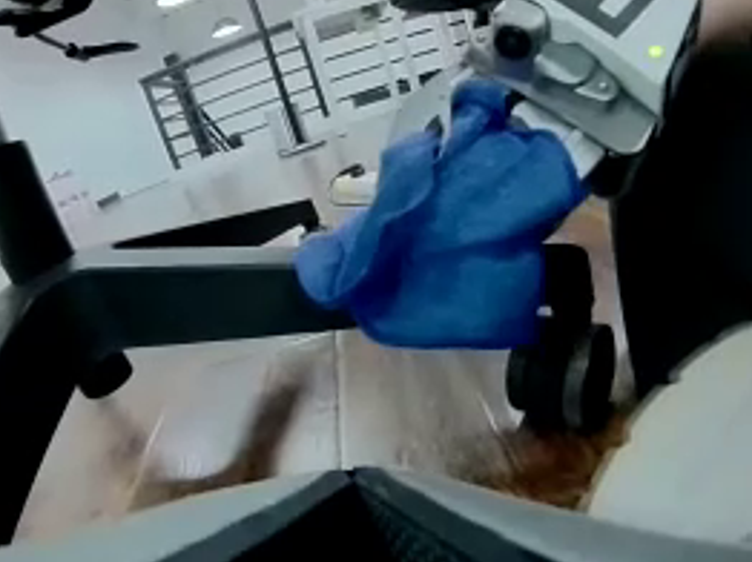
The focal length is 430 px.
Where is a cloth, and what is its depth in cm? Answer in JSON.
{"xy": [443, 230], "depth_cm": 16.5}
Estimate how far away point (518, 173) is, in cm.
15.9
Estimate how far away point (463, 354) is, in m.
0.316
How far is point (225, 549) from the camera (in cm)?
7.1
